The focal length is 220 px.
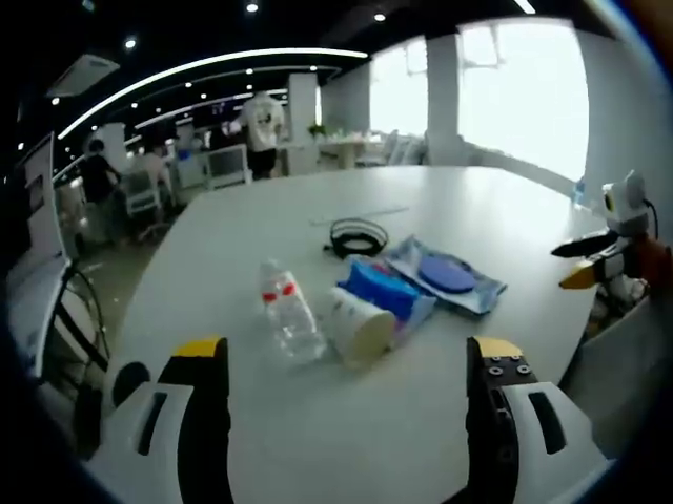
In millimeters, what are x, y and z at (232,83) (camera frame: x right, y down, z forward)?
(-2925, -4259, 4102)

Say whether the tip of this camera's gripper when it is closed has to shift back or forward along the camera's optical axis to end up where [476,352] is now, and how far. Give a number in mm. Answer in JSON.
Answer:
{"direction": "back", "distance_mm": 39}

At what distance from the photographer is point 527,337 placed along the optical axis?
0.22m

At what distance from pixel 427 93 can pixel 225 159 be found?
2.82m

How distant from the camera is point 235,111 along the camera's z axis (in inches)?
92.76

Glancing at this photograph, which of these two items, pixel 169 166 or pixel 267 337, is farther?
pixel 169 166

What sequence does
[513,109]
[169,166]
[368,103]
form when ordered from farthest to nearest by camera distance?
1. [368,103]
2. [169,166]
3. [513,109]

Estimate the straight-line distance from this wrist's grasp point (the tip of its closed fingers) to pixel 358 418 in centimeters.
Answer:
12.4

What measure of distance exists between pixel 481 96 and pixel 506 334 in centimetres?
283.1

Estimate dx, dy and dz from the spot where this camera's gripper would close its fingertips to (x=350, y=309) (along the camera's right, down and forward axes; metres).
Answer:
(0.008, 0.013, 0.097)

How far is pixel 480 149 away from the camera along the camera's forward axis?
6.946ft

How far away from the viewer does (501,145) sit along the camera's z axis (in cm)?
184.0

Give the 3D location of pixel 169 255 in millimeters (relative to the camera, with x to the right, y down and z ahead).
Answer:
(-427, 22, 421)

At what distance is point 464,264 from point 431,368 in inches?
9.04

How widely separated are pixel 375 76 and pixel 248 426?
4968 millimetres

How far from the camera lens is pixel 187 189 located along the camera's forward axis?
3.04 m

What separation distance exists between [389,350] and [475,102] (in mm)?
2925

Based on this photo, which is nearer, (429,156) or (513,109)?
(429,156)

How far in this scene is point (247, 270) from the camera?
381mm

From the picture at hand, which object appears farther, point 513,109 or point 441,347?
point 513,109

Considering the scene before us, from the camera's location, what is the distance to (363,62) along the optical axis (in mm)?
3671

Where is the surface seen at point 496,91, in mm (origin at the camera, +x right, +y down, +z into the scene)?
(1697, -1734, 1597)

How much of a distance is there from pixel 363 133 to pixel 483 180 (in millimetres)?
2806

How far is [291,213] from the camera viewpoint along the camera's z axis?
609 millimetres

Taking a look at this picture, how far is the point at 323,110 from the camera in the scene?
587.2cm

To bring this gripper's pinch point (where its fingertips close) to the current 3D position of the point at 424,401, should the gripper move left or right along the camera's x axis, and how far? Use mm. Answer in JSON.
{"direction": "right", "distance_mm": 84}

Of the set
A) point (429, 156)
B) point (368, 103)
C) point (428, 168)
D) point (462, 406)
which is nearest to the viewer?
point (462, 406)
